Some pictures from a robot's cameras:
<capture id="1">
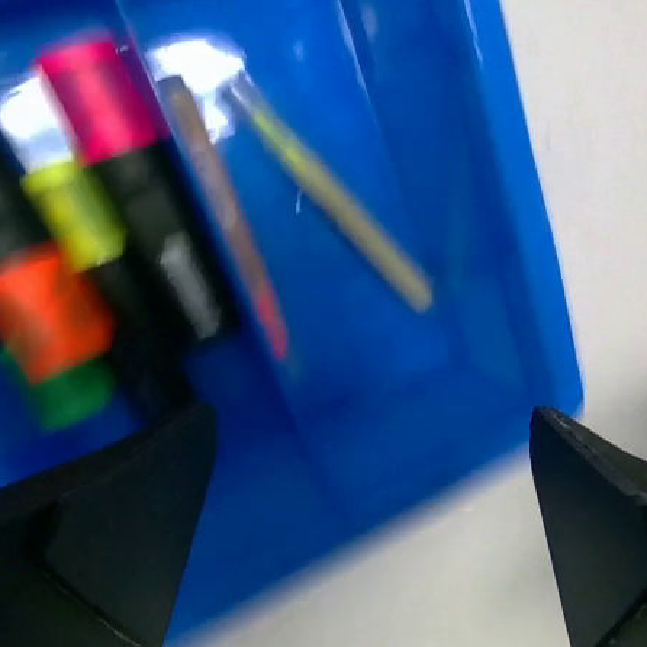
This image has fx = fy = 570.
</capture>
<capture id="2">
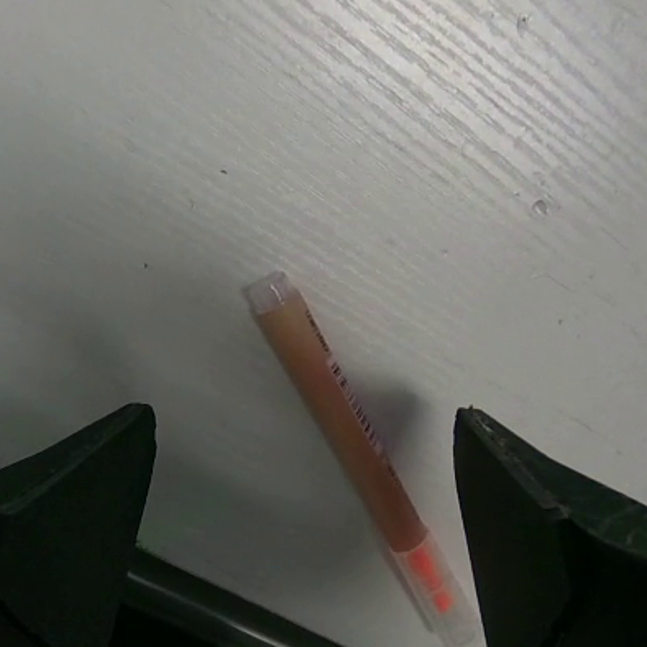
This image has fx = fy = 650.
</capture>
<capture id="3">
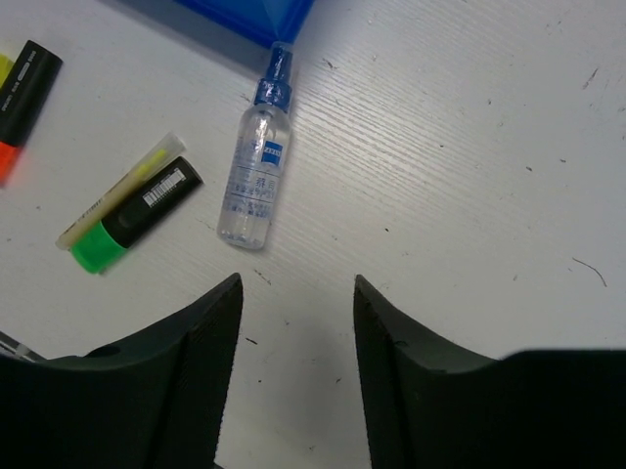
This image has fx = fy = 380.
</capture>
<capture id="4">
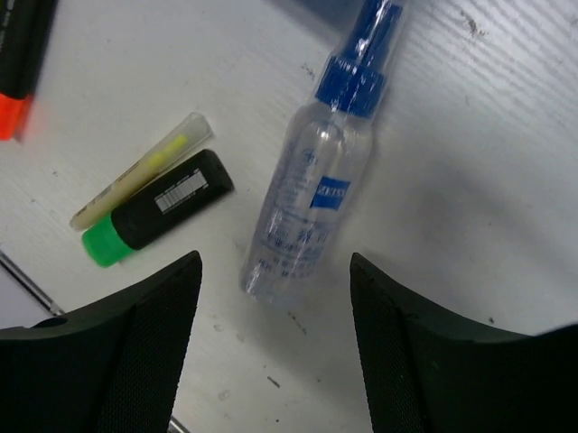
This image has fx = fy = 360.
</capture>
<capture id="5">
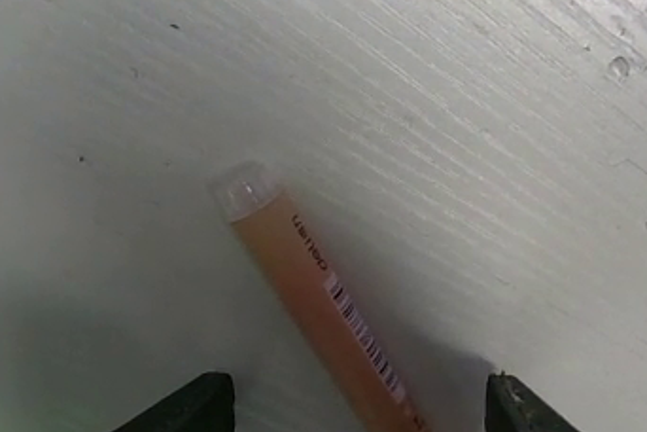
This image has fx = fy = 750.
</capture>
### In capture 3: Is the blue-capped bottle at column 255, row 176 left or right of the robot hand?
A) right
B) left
B

